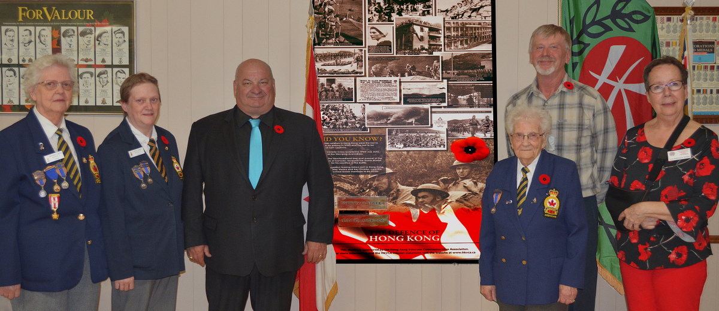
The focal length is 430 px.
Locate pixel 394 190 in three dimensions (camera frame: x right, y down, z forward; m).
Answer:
(0.28, 0.28, 3.44)

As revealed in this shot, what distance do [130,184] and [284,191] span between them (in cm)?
82

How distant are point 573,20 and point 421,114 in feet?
4.62

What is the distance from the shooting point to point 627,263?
236 cm

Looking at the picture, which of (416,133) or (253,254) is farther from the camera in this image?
(416,133)

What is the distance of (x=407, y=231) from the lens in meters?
3.44

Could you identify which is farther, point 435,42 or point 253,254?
point 435,42

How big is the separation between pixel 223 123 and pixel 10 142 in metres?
1.02

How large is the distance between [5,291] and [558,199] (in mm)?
2678

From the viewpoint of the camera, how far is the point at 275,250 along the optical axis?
2459 mm

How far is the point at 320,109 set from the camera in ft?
11.1

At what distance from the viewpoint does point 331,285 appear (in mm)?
3217

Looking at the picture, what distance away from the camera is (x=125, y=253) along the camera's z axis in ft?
7.35

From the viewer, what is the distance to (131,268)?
2.26 meters

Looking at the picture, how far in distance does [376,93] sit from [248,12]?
1242 millimetres

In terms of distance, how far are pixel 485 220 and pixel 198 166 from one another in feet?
5.44

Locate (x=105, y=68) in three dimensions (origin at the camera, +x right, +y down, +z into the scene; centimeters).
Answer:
(-205, -71, 345)

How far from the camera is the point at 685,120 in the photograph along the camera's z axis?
91.0 inches

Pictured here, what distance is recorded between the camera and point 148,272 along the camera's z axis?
2303 millimetres

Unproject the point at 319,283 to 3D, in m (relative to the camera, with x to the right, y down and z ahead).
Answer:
(-0.29, 0.94, 3.16)

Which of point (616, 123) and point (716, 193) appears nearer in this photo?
point (716, 193)
